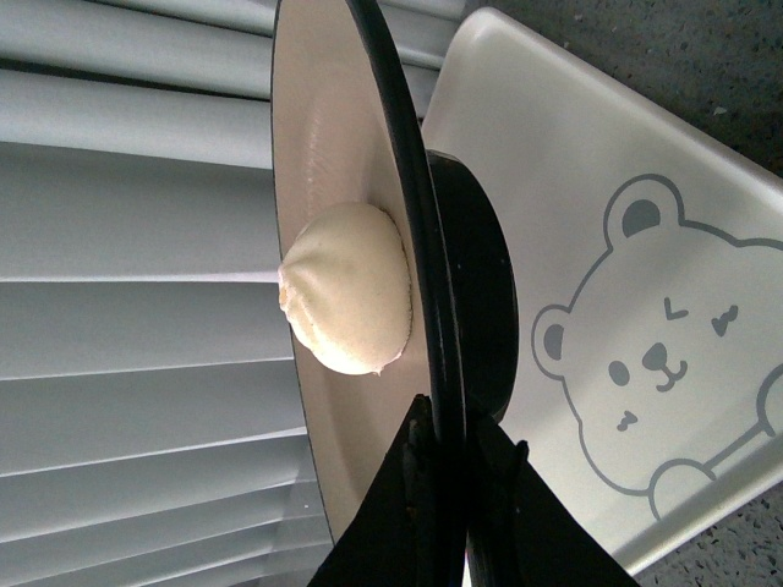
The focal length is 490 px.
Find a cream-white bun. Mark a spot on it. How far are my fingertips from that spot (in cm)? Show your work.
Where the fingertips would meet: pixel (430, 408), depth ≈ 10.0 cm
Cream-white bun: pixel (344, 274), depth ≈ 14.2 cm
Forward = object depth - fingertip depth = 14.2 - 10.0 = 4.2 cm
Right of the fingertips ≈ -2.2 cm
Down from the fingertips ≈ -3.0 cm
Straight-line distance = √(forward² + right² + down²) = √(4.2² + (-2.2)² + (-3.0)²) = 5.6 cm
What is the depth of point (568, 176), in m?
0.219
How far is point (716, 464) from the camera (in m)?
0.156
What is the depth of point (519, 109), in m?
0.252
